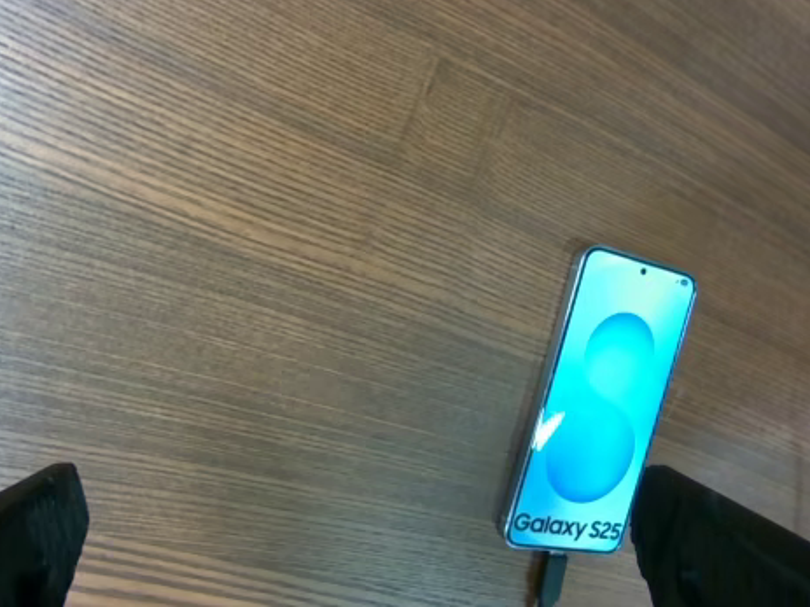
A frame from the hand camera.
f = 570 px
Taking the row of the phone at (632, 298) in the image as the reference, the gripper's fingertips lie below it.
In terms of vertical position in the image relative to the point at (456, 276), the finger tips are further down.
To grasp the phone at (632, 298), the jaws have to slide right.
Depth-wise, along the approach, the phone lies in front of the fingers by 16.7 cm.
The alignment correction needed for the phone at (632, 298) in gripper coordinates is 12.5 cm to the right and 4.7 cm down.
